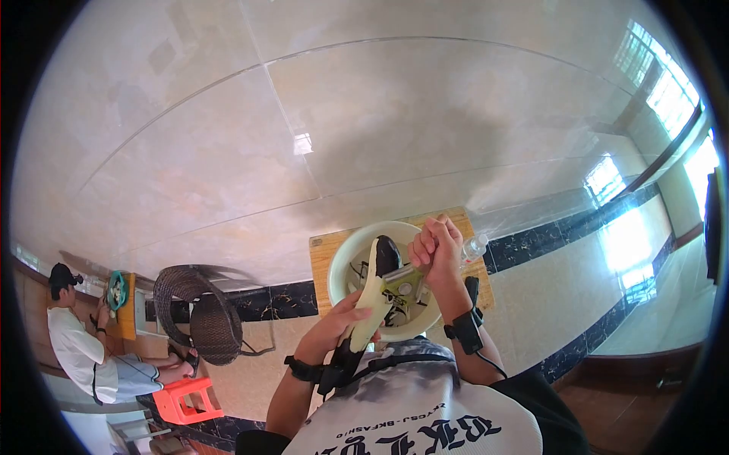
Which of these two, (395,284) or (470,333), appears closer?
(470,333)

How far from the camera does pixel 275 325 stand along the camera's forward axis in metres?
1.421

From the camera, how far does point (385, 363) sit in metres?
0.437

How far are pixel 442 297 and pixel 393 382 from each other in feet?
0.578

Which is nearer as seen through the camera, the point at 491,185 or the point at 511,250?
the point at 491,185

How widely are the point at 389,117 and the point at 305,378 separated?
0.514 meters

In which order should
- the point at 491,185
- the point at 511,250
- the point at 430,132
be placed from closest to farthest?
1. the point at 430,132
2. the point at 491,185
3. the point at 511,250

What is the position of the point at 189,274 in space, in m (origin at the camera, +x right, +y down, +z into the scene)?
(-0.904, 0.248, 0.918)

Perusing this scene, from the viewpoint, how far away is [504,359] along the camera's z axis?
1.222 metres

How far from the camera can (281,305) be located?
1510 mm

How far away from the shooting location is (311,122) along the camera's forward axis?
37.5 centimetres

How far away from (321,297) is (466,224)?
58.5cm

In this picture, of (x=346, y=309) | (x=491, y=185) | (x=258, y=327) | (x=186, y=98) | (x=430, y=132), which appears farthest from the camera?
(x=258, y=327)

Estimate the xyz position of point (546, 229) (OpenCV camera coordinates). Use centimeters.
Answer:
(160.6, 3.8, 163.9)

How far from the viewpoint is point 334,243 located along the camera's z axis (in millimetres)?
838

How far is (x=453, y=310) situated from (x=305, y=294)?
1376 mm

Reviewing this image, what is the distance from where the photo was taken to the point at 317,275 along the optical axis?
78.6 centimetres

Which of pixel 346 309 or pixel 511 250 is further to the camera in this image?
pixel 511 250

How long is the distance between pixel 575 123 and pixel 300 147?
2.684 ft

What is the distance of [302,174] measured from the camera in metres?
0.499

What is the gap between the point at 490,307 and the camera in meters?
0.706

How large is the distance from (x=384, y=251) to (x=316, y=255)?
1.506 feet

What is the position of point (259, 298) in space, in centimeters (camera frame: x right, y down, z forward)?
(-78.0, 52.6, 151.1)
